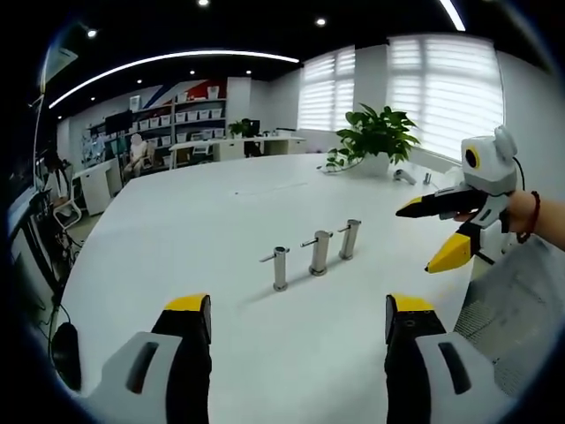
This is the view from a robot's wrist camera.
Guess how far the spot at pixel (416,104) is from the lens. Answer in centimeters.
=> About 178.2 centimeters from the camera.
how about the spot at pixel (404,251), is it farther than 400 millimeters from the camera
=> No
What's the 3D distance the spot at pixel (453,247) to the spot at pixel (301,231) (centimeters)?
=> They're about 28.4 centimeters apart.
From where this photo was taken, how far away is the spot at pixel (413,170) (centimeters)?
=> Estimated at 120.7 centimeters.
